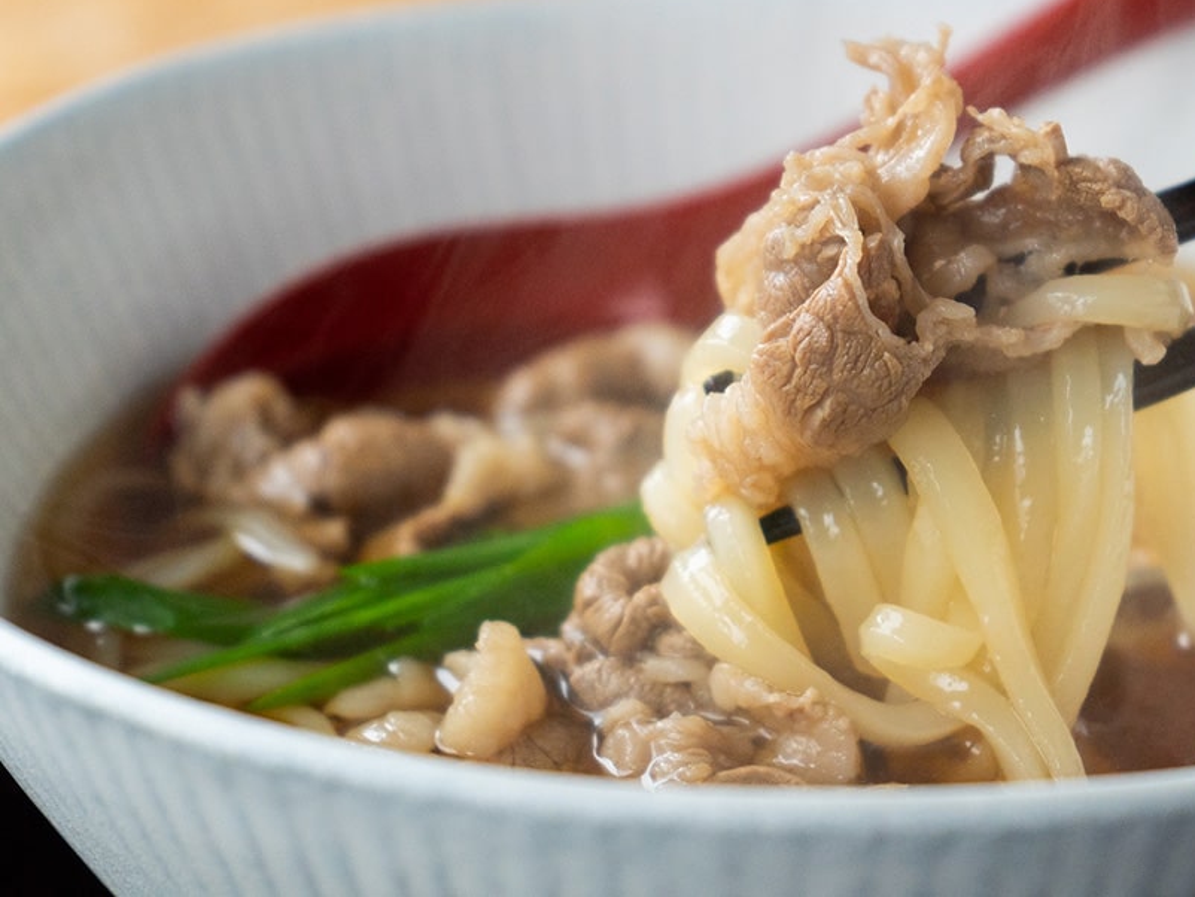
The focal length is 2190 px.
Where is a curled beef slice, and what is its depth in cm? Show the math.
Location: (900, 273)
Edge pixels: (690, 443), (1061, 143)
Size in the image = √((1061 - 690)² + (443 - 143)²) = 477 px
True size ≈ 4.5 cm
Distance = focal length × true size / size in the image = 2190 × 4.5 / 477 = 20.7 cm
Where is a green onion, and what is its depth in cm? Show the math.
Location: (368, 605)
Edge pixels: (64, 614), (645, 529)
Size in the image = √((645 - 64)² + (614 - 529)²) = 587 px
True size ≈ 6.7 cm
Distance = focal length × true size / size in the image = 2190 × 6.7 / 587 = 25.0 cm
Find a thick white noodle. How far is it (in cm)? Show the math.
Location: (1104, 534)
Edge pixels: (1072, 718), (1122, 340)
Size in the image = √((1122 - 1072)² + (718 - 340)²) = 381 px
True size ≈ 3.7 cm
Distance = focal length × true size / size in the image = 2190 × 3.7 / 381 = 21.3 cm
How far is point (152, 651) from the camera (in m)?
0.252
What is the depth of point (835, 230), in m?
0.199
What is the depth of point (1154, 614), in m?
0.247
